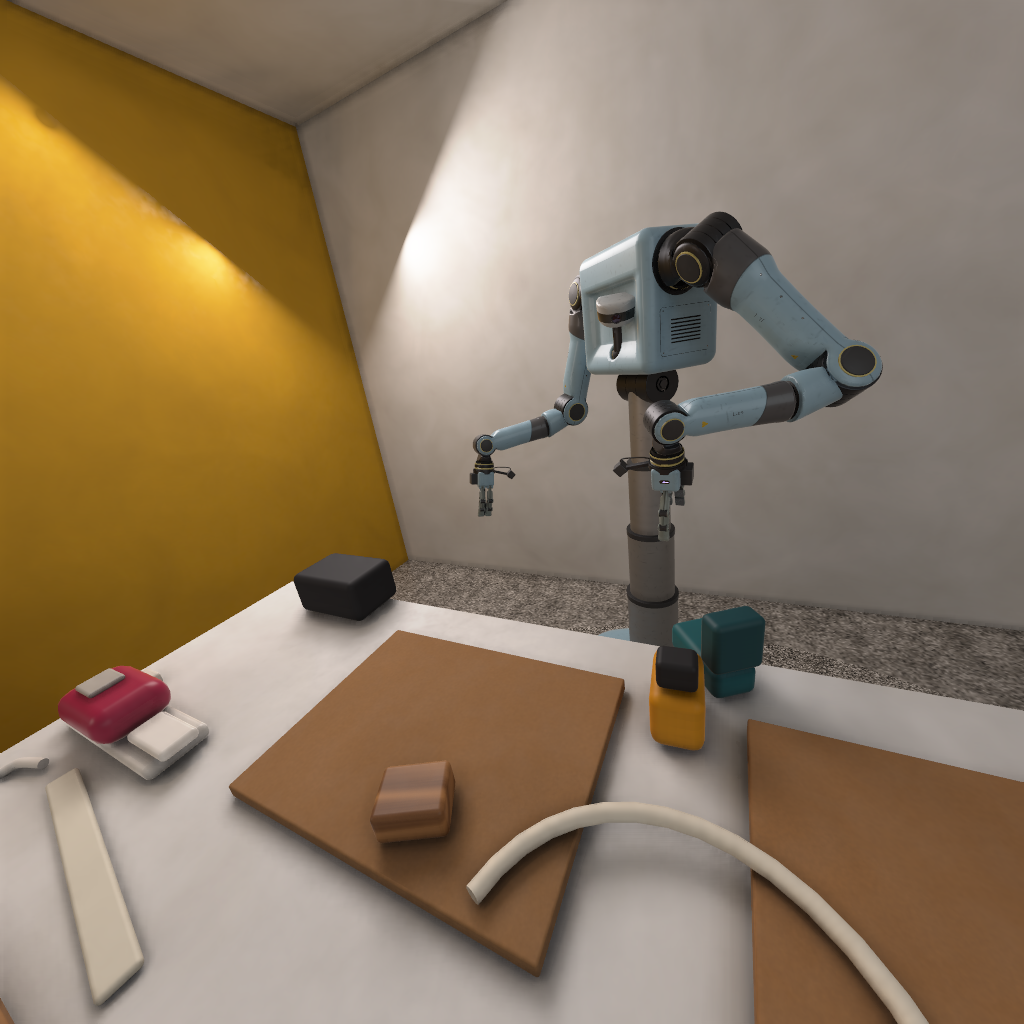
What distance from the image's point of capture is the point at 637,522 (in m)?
1.245

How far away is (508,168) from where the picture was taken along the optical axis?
1888 millimetres

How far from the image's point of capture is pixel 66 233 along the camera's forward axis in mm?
1506

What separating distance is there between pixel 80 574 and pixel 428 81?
100.40 inches

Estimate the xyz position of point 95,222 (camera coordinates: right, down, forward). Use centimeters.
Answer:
(-157.4, -109.4, 157.2)

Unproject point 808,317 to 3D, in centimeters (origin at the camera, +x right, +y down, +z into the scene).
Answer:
(52.2, -34.3, 73.2)

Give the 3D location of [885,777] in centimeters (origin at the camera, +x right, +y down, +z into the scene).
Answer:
(48.5, 34.5, 54.0)

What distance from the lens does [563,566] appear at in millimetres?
2585

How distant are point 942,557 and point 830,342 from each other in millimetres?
1666

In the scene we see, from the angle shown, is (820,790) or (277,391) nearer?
(820,790)

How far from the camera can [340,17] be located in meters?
1.624

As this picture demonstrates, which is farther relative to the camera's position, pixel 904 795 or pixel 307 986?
pixel 904 795

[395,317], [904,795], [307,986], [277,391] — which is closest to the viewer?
[307,986]

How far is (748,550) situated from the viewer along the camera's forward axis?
205.9 centimetres

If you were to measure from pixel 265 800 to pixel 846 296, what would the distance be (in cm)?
224.9

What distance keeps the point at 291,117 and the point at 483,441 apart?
2296 millimetres

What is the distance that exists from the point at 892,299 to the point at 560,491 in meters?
1.556

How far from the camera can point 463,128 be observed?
1.906 metres

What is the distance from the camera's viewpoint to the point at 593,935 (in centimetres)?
46.0

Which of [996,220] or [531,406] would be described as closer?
[996,220]

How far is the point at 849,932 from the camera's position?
0.395 metres

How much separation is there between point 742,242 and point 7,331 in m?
2.205

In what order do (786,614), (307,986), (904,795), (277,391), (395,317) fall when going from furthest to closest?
(395,317) → (277,391) → (786,614) → (904,795) → (307,986)
